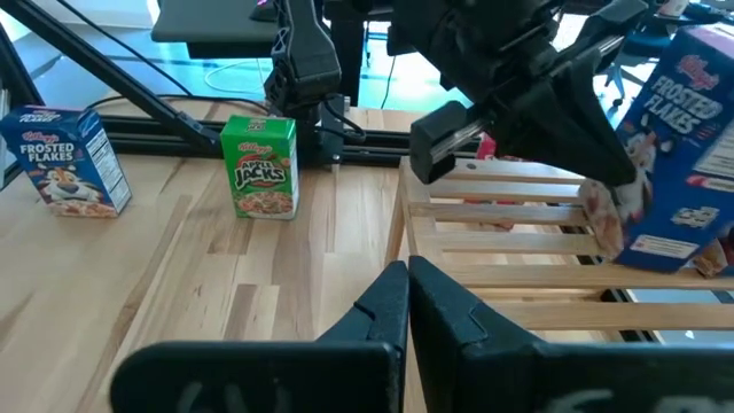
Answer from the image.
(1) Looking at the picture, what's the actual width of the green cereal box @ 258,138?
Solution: About 7.6cm.
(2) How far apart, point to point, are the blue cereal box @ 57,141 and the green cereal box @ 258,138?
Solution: About 20.0cm.
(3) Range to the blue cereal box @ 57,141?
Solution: About 37.3cm.
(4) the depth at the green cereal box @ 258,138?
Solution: About 39.2cm.
